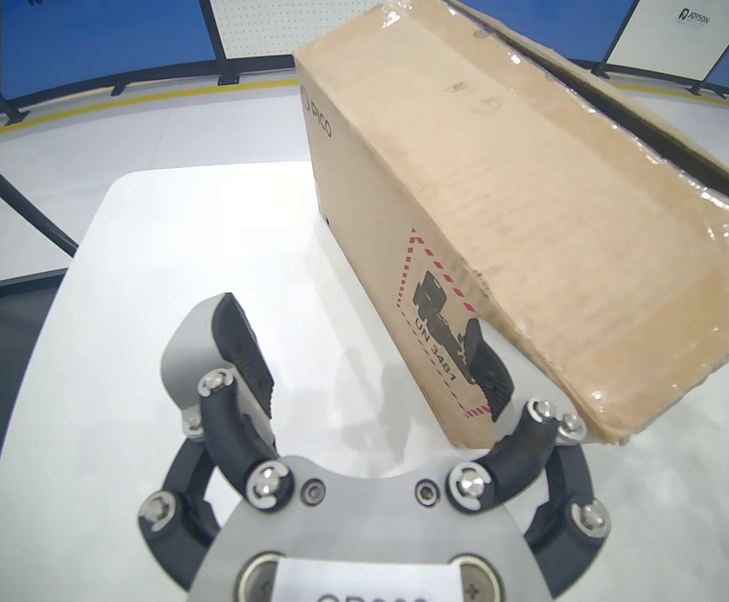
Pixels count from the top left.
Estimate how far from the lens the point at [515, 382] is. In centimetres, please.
8.6 cm
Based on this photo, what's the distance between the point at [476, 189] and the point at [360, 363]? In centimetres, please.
18.2 cm
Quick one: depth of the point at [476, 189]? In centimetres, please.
12.2 cm
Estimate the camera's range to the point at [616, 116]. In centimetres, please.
12.6 cm
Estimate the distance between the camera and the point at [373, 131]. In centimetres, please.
14.5 cm
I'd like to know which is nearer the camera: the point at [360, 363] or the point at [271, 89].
the point at [360, 363]
